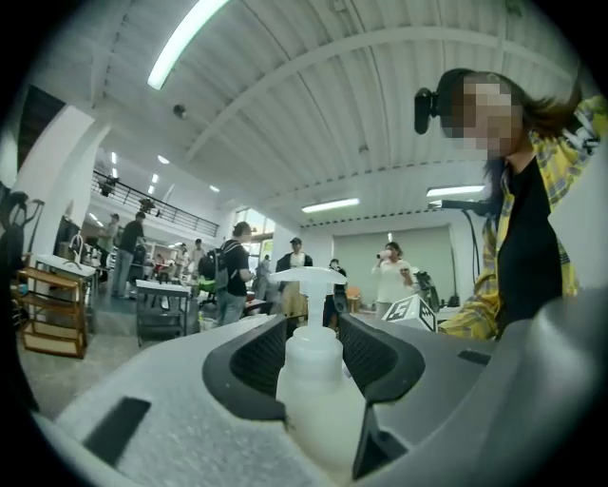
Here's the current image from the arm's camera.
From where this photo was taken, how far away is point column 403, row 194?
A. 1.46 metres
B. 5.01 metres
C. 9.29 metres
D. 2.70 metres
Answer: D
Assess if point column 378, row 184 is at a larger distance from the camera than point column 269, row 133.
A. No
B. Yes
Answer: B
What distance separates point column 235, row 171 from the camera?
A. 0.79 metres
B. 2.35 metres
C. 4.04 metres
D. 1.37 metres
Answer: B
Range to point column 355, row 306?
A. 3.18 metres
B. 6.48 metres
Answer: A
